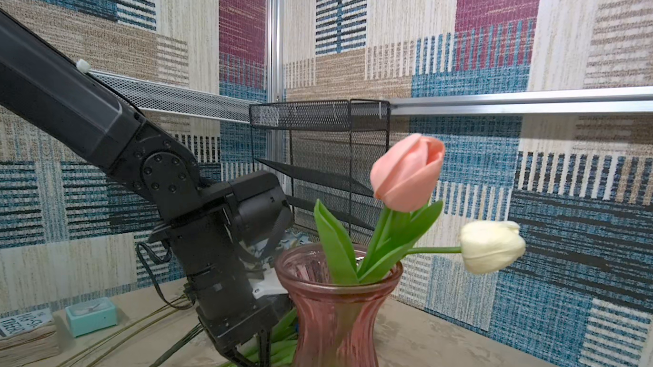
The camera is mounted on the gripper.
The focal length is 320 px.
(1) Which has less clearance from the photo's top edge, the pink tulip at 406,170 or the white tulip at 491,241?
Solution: The pink tulip
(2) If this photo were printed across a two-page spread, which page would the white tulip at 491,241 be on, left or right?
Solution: Right
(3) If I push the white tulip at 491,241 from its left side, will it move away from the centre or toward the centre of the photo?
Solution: Away from the centre
